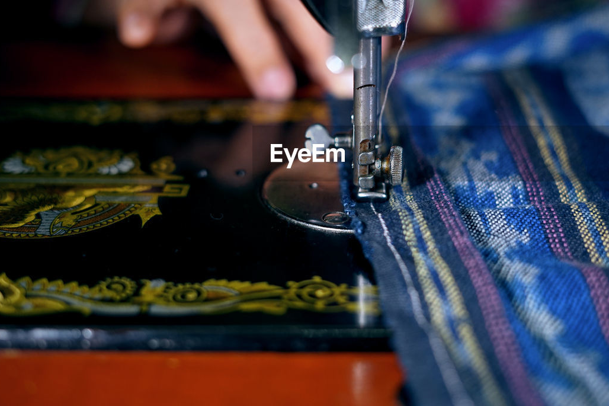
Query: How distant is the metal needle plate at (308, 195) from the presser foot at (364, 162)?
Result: 2.0 cm.
